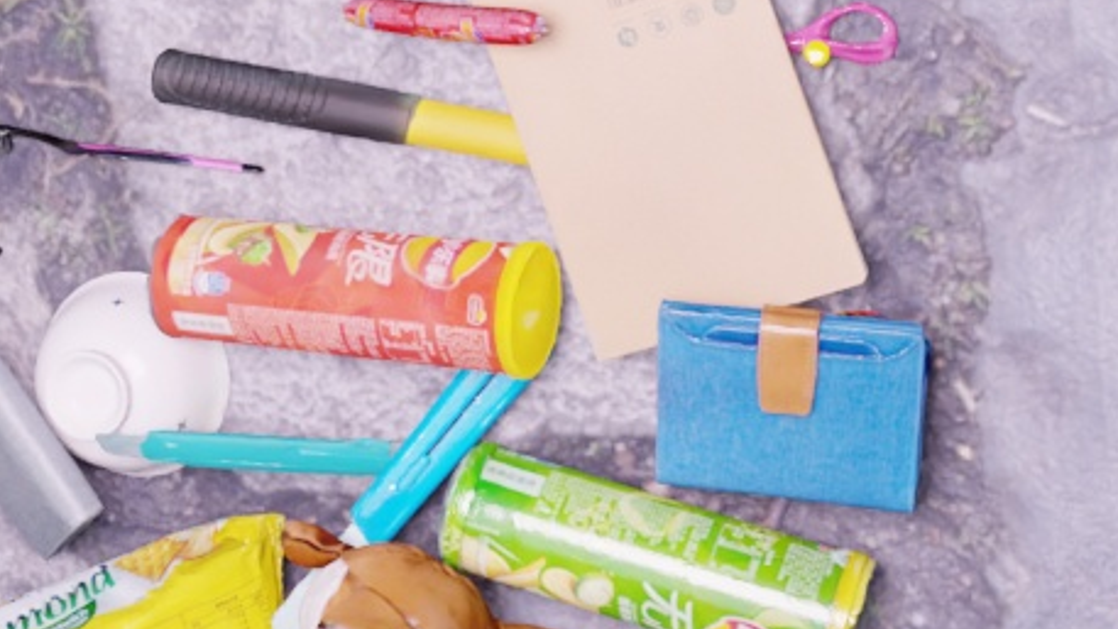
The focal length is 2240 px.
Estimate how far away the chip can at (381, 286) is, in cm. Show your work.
Edges: (148, 281), (562, 312)
Actual span parallel to the image plane ≈ 21.9 cm
Span in pixels = √((562 - 148)² + (312 - 281)²) = 415 px
Distance = focal length × actual span / span in pixels = 2240 × 21.9 / 415 = 118.2 cm
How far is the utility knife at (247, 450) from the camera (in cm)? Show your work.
Edges: (102, 444), (393, 457)
Actual span parallel to the image plane ≈ 15.9 cm
Span in pixels = √((393 - 102)² + (457 - 444)²) = 291 px
Distance = focal length × actual span / span in pixels = 2240 × 15.9 / 291 = 122.4 cm
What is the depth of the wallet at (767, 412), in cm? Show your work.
Edges: (658, 405), (925, 405)
Actual span parallel to the image plane ≈ 13.3 cm
Span in pixels = 925 - 658 = 267 px
Distance = focal length × actual span / span in pixels = 2240 × 13.3 / 267 = 111.6 cm
